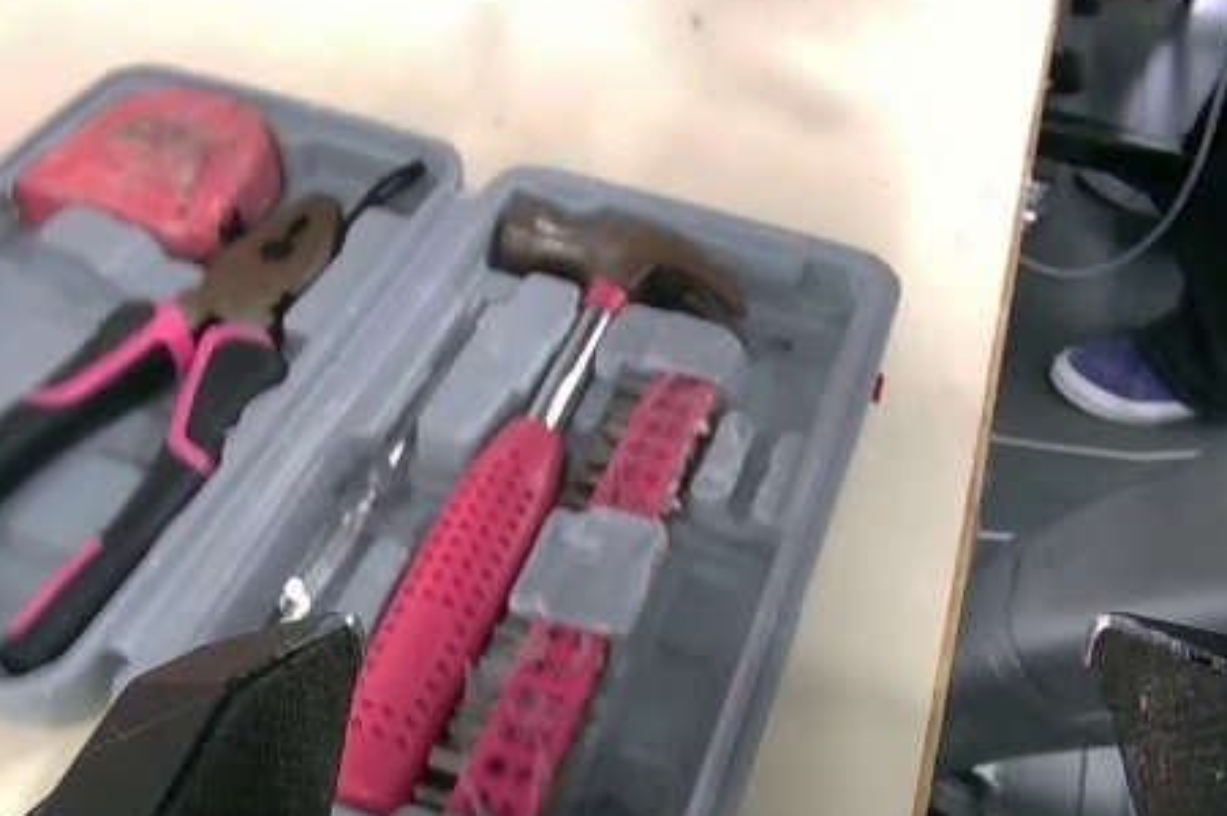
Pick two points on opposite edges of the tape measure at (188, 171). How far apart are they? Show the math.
Physical size ≈ 6.1 cm
Opposite edges: (62, 141), (278, 194)
Apparent size = √((278 − 62)² + (194 − 141)²) = 222 px
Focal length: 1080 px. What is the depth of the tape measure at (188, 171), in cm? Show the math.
Distance = focal length × physical size / apparent size = 1080 × 6.1 / 222 = 29.7 cm
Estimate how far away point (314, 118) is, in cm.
31.7
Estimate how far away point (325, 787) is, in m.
0.09
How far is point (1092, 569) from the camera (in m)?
0.43
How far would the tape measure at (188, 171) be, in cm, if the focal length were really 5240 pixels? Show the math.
Distance = focal length × physical size / apparent size = 5240 × 6.1 / 222 = 144.0 cm
